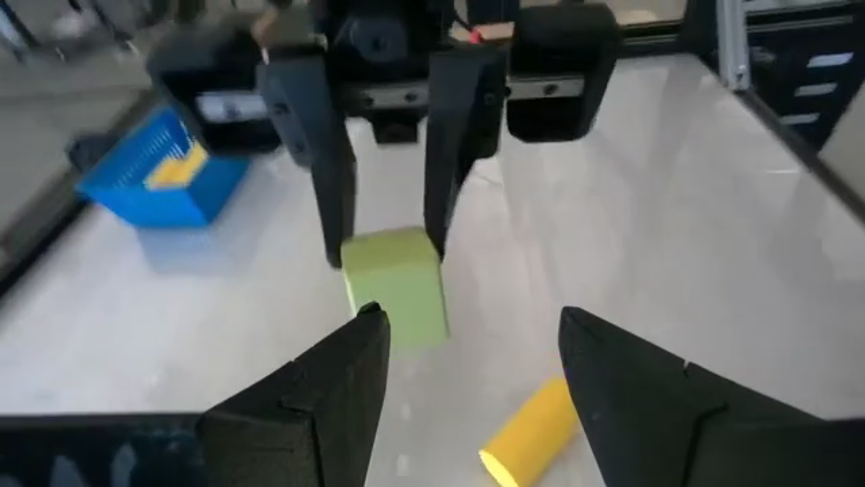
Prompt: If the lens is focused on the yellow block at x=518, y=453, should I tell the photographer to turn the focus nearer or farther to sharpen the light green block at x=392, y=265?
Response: nearer

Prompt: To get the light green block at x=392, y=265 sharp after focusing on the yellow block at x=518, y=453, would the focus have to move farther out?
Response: no

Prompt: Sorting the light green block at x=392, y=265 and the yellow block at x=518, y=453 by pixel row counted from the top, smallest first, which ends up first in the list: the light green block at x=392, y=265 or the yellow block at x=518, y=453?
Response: the light green block

